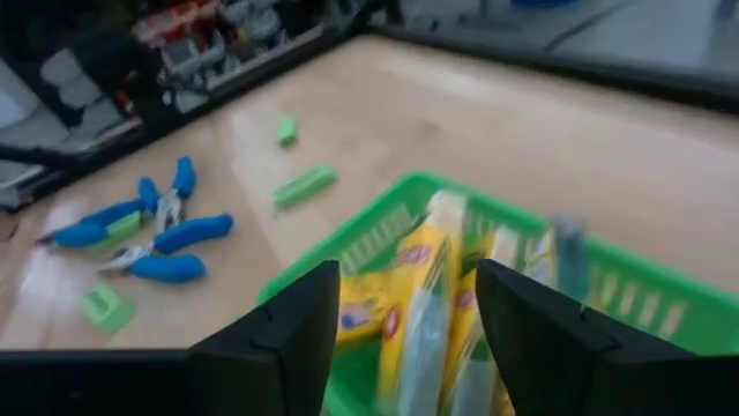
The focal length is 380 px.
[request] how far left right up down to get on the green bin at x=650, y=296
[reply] Needs 8.8 centimeters right and 1.8 centimeters down to point at the green bin at x=650, y=296.
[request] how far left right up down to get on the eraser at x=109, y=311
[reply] Needs 21.0 centimeters left and 11.5 centimeters down to point at the eraser at x=109, y=311.
